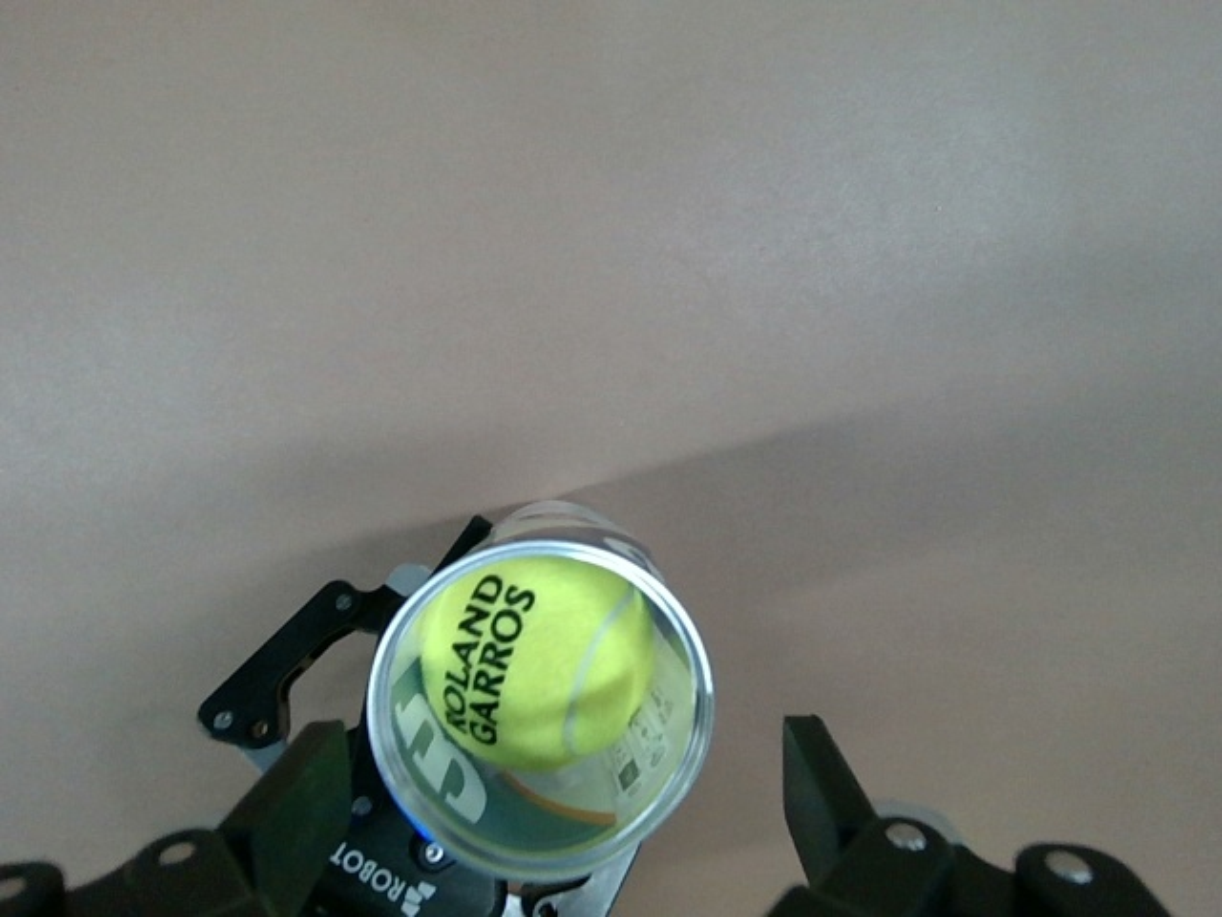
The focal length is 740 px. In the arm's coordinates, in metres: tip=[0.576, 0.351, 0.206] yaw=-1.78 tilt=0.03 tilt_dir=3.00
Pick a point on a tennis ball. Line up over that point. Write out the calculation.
Tennis ball: pixel (537, 644)
Spot straight below the gripper: (570, 697)
Offset right in the image ≈ -0.008 m
Offset up in the image ≈ 0.014 m
Image right, in the arm's axes = (cos(yaw), sin(yaw)) = (cos(-1.78), sin(-1.78)) = (-0.208, -0.978)
Image up, in the arm's axes = (-sin(yaw), cos(yaw)) = (0.978, -0.208)
Move = offset right · image right + offset up · image up = -0.008 · (-0.208, -0.978) + 0.014 · (0.978, -0.208) = (0.015, 0.005) m
New position = tip + move = (0.576, 0.351) + (0.015, 0.005) = (0.591, 0.356) m
Length of the move = √(0.015² + 0.005²) = 0.016 m
Lined up before the move (within 0.02 m)? 0.016 < 0.02, so yes
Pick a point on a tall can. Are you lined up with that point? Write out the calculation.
Tall can: pixel (524, 826)
Spot straight below the gripper: (570, 697)
Offset right in the image ≈ -0.013 m
Offset up in the image ≈ -0.032 m
Image right, in the arm's axes = (cos(yaw), sin(yaw)) = (cos(-1.78), sin(-1.78)) = (-0.208, -0.978)
Image up, in the arm's axes = (-sin(yaw), cos(yaw)) = (0.978, -0.208)
Move = offset right · image right + offset up · image up = -0.013 · (-0.208, -0.978) + (-0.032) · (0.978, -0.208) = (-0.029, 0.019) m
New position = tip + move = (0.576, 0.351) + (-0.029, 0.019) = (0.547, 0.370) m
Length of the move = √((-0.029)² + 0.019²) = 0.035 m
Lined up (within 0.02 m)? 0.035 ≥ 0.02, so no
